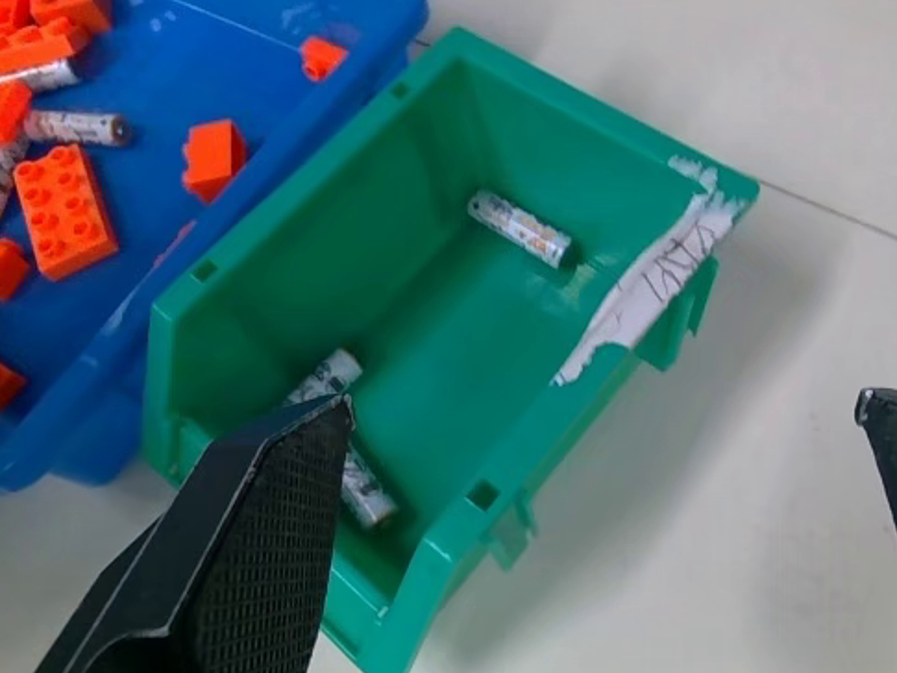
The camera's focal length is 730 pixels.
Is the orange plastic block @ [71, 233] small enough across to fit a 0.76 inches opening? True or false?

false

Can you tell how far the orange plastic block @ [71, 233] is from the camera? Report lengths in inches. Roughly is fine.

12 inches

